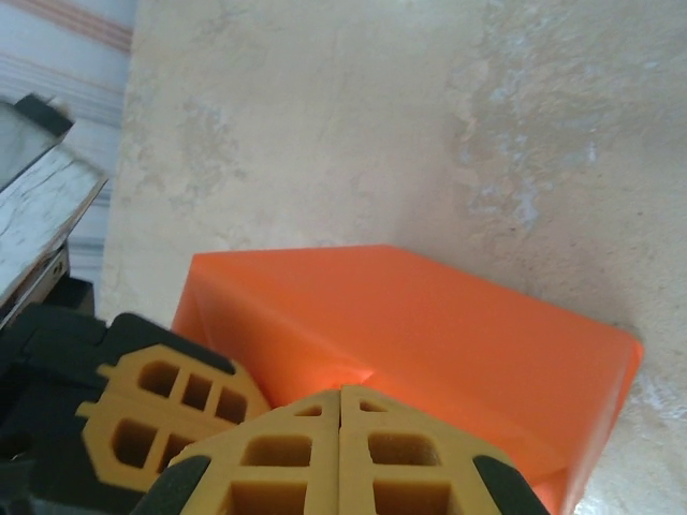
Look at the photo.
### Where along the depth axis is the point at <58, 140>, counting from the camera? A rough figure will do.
7 cm

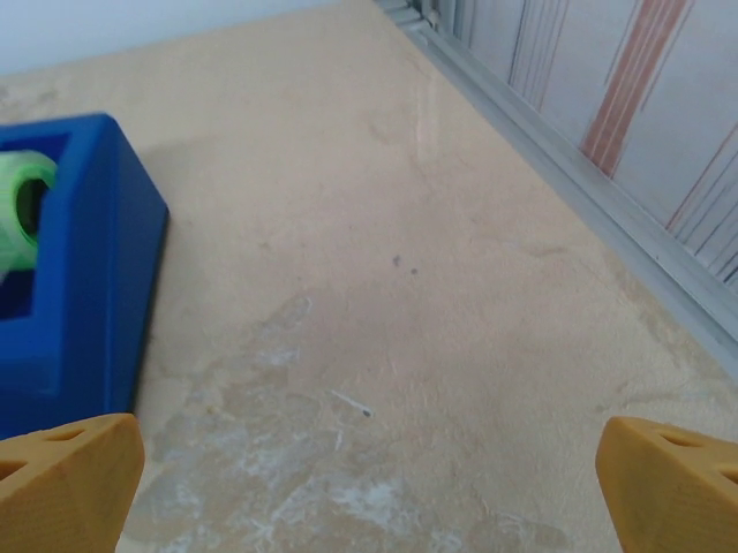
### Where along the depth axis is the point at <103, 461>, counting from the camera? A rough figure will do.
8 cm

